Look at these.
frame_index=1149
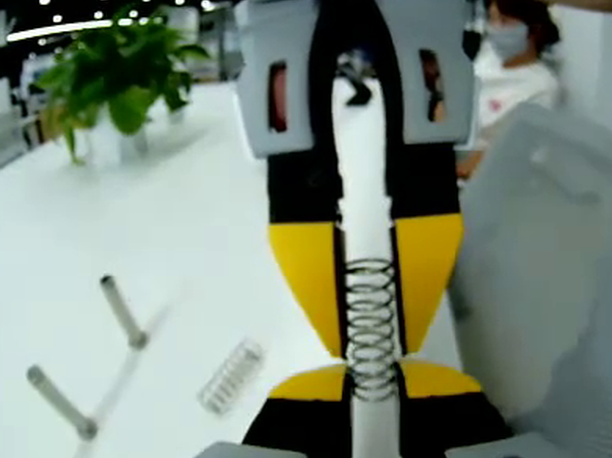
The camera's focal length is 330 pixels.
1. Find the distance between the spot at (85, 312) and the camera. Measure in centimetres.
23.8 cm
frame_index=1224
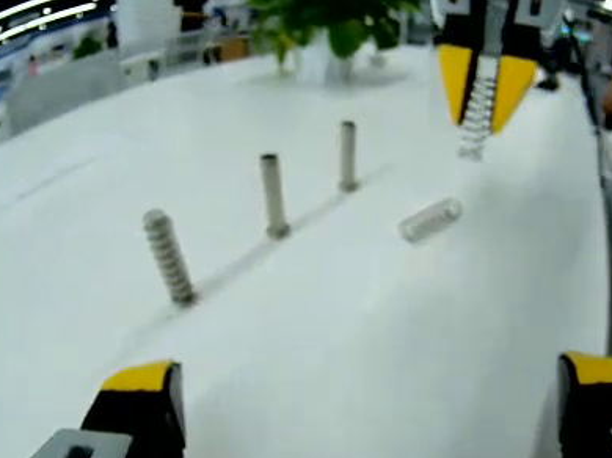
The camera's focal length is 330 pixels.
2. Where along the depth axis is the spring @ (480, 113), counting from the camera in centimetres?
16.6 cm
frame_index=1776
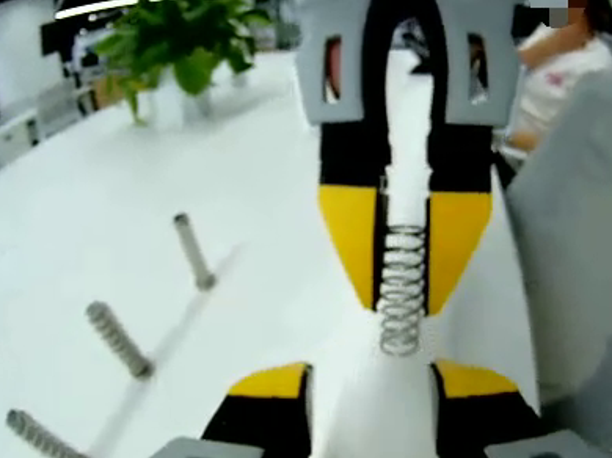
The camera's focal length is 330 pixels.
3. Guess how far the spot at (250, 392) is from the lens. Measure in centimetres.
8.9 cm
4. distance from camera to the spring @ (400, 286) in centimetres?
11.2 cm
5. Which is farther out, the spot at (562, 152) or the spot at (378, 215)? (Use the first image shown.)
The spot at (378, 215)
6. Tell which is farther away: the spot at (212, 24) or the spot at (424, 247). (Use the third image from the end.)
The spot at (212, 24)
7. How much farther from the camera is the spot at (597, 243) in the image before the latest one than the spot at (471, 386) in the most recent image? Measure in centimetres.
11.1 cm
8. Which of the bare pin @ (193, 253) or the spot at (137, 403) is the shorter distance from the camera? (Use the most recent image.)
The spot at (137, 403)
